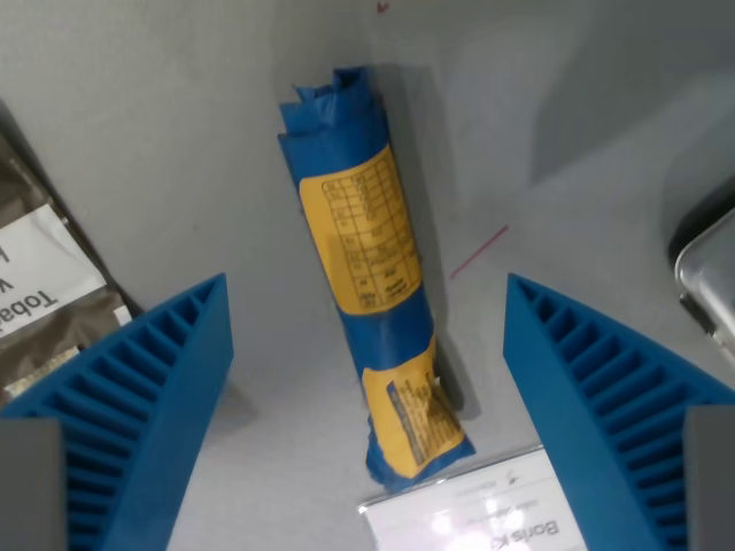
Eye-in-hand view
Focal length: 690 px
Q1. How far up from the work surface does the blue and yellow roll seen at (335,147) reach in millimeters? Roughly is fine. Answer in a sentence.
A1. Its top is 33 millimeters up.

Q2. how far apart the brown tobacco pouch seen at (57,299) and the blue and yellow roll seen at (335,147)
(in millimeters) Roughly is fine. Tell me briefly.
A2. roughly 130 millimeters

